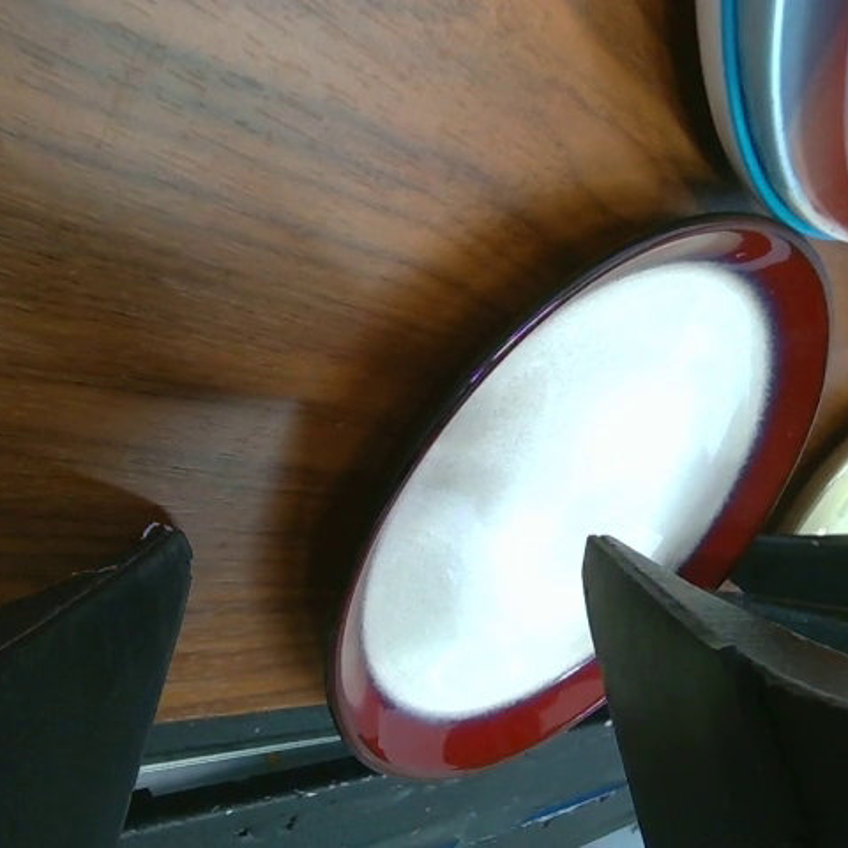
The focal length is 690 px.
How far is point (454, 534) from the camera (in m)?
0.195
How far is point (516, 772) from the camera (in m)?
0.323
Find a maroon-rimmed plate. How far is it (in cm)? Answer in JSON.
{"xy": [642, 414], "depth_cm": 21.5}
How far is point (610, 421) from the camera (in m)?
0.208
